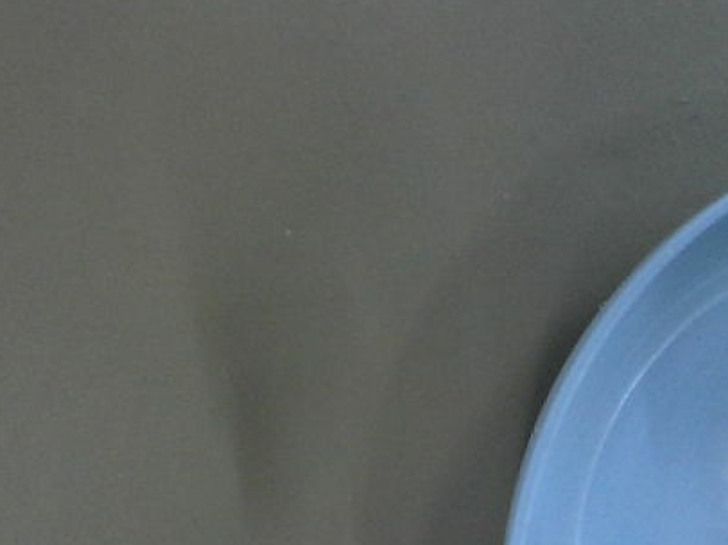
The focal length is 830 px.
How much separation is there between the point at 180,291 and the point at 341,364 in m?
0.04

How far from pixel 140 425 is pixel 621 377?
4.24 inches

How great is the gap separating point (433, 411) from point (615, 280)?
55 mm

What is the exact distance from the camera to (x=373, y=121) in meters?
0.19

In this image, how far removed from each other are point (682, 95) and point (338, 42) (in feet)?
0.28

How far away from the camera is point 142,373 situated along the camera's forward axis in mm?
181

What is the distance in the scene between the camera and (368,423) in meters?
0.19

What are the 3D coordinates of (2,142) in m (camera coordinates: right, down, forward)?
(-0.076, -0.027, 0.171)

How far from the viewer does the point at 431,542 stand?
19.9 cm

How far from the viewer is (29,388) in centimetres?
17.5

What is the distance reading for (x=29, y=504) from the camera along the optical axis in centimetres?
17.7

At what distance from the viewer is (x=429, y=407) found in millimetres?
197

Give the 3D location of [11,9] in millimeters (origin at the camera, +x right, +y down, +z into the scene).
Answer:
(-73, -55, 170)

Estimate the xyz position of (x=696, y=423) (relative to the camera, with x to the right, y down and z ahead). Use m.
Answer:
(0.078, 0.036, 0.200)

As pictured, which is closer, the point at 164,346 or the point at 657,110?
the point at 164,346

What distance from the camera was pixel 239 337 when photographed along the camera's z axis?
0.608ft

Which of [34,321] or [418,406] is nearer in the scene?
[34,321]

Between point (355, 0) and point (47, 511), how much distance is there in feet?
0.43

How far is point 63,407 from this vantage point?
177 mm

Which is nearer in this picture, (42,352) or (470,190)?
(42,352)
